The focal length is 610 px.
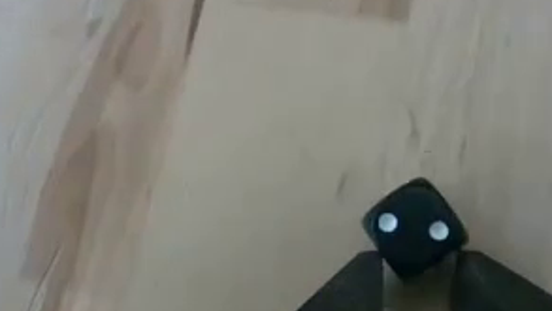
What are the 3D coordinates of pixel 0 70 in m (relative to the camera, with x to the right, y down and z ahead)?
(-0.057, -0.018, 0.139)

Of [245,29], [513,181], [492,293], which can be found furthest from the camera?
[245,29]

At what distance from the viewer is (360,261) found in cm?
9.8

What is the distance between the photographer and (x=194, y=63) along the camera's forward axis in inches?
5.03

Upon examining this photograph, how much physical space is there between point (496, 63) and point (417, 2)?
2.0cm

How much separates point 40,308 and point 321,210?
57 mm

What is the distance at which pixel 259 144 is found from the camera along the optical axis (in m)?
0.120

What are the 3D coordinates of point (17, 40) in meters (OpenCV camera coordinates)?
(-0.054, -0.024, 0.139)

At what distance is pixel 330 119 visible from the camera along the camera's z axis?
0.118 metres

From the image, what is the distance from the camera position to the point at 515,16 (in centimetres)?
11.3

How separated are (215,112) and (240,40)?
0.016 meters

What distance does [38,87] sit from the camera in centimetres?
13.6

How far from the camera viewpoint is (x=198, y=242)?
11.9cm

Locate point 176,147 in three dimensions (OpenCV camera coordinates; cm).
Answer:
(-1.9, -0.1, 12.5)

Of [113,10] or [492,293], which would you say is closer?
[492,293]

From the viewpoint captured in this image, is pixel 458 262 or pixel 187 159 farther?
pixel 187 159

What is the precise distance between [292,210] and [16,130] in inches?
2.41

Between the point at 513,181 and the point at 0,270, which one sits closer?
the point at 513,181

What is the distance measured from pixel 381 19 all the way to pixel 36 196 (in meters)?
0.077

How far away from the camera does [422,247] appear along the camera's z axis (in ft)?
0.334

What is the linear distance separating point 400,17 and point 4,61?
8.4 cm

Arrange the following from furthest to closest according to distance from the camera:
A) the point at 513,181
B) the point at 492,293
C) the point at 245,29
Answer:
the point at 245,29 → the point at 513,181 → the point at 492,293

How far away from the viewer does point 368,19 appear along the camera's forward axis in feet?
0.396
